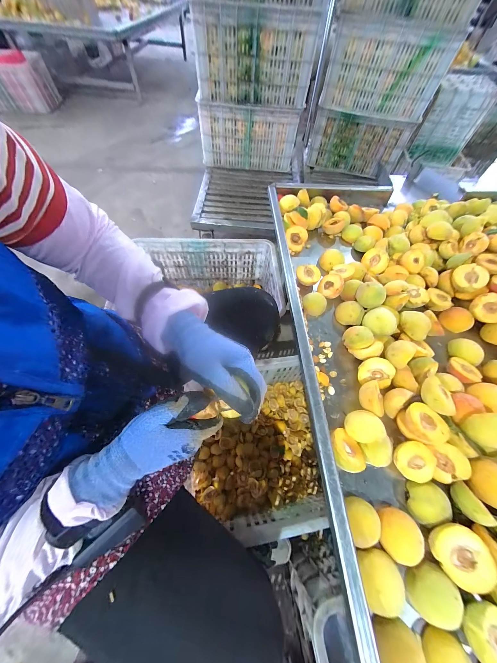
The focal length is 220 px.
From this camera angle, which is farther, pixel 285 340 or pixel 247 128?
pixel 247 128

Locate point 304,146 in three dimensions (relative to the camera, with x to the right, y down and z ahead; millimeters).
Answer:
(377, -1251, 1470)

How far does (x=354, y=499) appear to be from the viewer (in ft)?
1.071

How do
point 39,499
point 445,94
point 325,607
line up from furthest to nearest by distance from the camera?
point 445,94 → point 325,607 → point 39,499

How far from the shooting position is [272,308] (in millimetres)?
421

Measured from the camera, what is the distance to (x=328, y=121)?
1.156 m

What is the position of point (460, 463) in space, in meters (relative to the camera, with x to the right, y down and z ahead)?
(0.315, 0.196, 0.323)

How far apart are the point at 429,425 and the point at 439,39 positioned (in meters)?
1.472

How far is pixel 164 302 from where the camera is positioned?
0.846 feet

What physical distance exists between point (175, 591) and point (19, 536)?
6.94 inches

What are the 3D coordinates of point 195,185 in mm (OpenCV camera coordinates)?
(-342, -940, 1401)

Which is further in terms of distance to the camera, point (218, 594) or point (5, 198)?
point (218, 594)

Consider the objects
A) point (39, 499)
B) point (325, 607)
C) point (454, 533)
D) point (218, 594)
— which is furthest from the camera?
point (325, 607)

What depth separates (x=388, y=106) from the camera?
104.4cm

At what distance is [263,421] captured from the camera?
2.087 ft

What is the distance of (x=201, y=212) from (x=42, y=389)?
108.2cm

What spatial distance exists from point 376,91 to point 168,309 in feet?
4.866

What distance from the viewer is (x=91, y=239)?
26.3 centimetres

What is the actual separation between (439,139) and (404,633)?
1.850 metres

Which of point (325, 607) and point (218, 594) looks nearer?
point (218, 594)

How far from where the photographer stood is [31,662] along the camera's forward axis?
495mm

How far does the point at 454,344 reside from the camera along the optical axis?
466mm

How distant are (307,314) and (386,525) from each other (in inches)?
14.76
